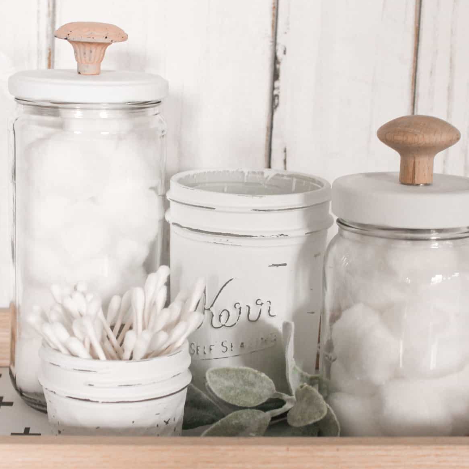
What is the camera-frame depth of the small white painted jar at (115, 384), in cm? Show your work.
Edge pixels: (39, 379), (192, 378)
True span parallel to the image plane ~ 9.4 cm
Span in pixels = sqrt((192 - 39)**2 + (379 - 378)**2) = 153 px
Focal length ~ 820 px
Depth = focal length * true span / span in pixels = 820 * 9.4 / 153 = 50.4 cm
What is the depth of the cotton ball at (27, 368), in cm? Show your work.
Edge pixels: (29, 335), (29, 392)
True span parallel to the image plane ~ 4.3 cm
Span in pixels = 392 - 335 = 57 px
Depth = focal length * true span / span in pixels = 820 * 4.3 / 57 = 61.9 cm
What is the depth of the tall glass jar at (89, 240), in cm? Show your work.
Edge pixels: (42, 69), (42, 411)
True span parallel to the image plane ~ 25.0 cm
Span in pixels = 411 - 69 = 342 px
Depth = focal length * true span / span in pixels = 820 * 25.0 / 342 = 59.9 cm
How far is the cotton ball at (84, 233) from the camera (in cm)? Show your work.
Edge pixels: (50, 230), (110, 230)
True span parallel to the image plane ~ 4.3 cm
Span in pixels = 110 - 50 = 60 px
Depth = focal length * true span / span in pixels = 820 * 4.3 / 60 = 58.8 cm
